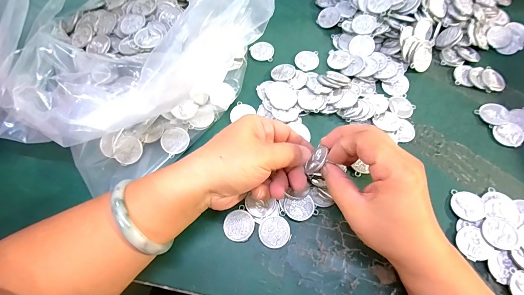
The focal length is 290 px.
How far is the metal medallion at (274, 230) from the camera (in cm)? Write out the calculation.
Edge pixels: (258, 233), (291, 233)
Actual size: about 3.1 cm
Size in the image = 291 - 258 = 33 px
Distance from the camera = focal length * actual size / size in the image = 290 * 3.1 / 33 = 27.2 cm
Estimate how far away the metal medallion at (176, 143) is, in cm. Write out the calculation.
Edge pixels: (160, 141), (189, 141)
Actual size: about 3.2 cm
Size in the image = 189 - 160 = 29 px
Distance from the camera = focal length * actual size / size in the image = 290 * 3.2 / 29 = 32.0 cm
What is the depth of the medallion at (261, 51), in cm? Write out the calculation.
Edge pixels: (249, 51), (274, 51)
Actual size: about 3.2 cm
Size in the image = 274 - 249 = 25 px
Distance from the camera = focal length * actual size / size in the image = 290 * 3.2 / 25 = 37.1 cm
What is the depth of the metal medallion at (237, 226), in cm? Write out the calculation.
Edge pixels: (226, 236), (251, 215)
Actual size: about 3.1 cm
Size in the image = sqrt((251 - 226)^2 + (236 - 215)^2) = 33 px
Distance from the camera = focal length * actual size / size in the image = 290 * 3.1 / 33 = 27.2 cm
